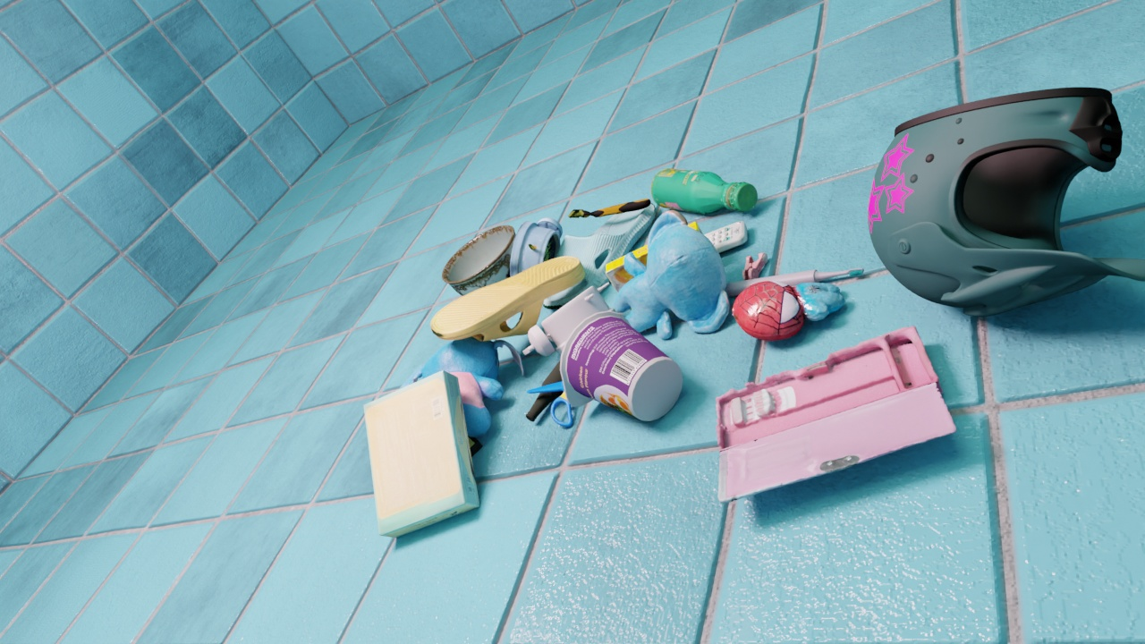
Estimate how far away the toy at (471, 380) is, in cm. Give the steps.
Edge pixels: (521, 357), (465, 419)
Actual span ≈ 12.8 cm
Span in pixels = √((521 − 465)² + (419 − 357)²) = 84 px
Focal length ≈ 820 px
Distance = focal length × actual span / span in pixels = 820 × 12.8 / 84 = 125.0 cm
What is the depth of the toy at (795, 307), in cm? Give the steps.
Edge pixels: (733, 301), (843, 306)
Actual span ≈ 13.4 cm
Span in pixels = √((843 − 733)² + (306 − 301)²) = 110 px
Distance = focal length × actual span / span in pixels = 820 × 13.4 / 110 = 99.9 cm
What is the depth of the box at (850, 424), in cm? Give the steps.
Edge pixels: (719, 450), (938, 378)
Actual span ≈ 23.6 cm
Span in pixels = √((938 − 719)² + (450 − 378)²) = 231 px
Distance = focal length × actual span / span in pixels = 820 × 23.6 / 231 = 83.8 cm
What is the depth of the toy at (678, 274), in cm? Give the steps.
Edge pixels: (669, 209), (668, 339)
Actual span ≈ 18.1 cm
Span in pixels = √((669 − 668)² + (339 − 209)²) = 130 px
Distance = focal length × actual span / span in pixels = 820 × 18.1 / 130 = 114.2 cm
